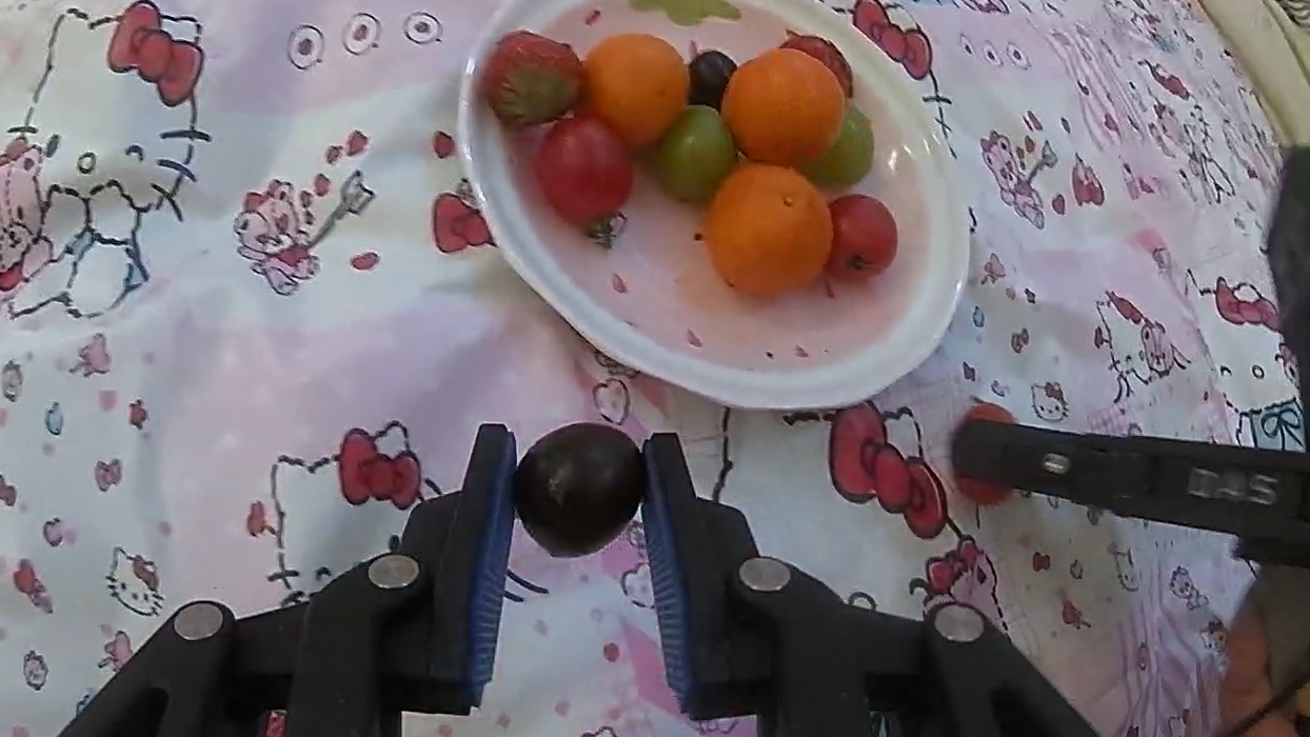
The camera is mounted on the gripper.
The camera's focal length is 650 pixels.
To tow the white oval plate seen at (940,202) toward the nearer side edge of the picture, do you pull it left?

No

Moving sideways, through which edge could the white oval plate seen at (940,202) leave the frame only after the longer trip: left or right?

Left

